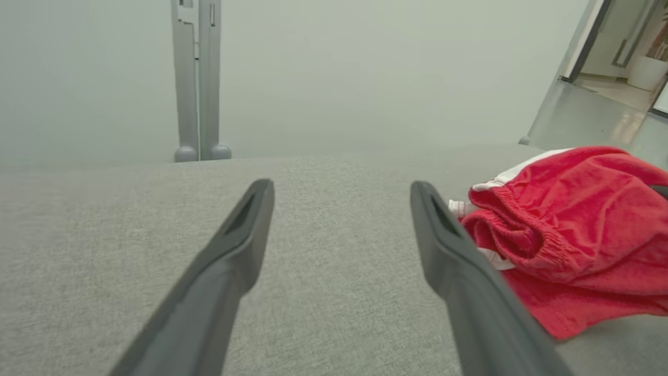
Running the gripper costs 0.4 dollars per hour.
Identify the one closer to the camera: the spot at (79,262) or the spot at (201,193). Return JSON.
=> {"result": "spot at (79,262)"}
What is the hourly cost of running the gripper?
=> 0.4 dollars
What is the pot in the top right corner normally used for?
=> It is used to hold a growing plant.
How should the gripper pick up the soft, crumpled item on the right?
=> Pinch a raised fold of the fabric gently and lift slowly so it doesn't snag or slip.
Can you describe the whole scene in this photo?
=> Two dark gripper fingers reach over a flat, grey, fabric-like surface, with a crumpled red garment with white trim lying on the right. A pale panel with grey metal fittings stands behind the surface. In the top right corner, a shiny floor and part of a potted plant can be seen.
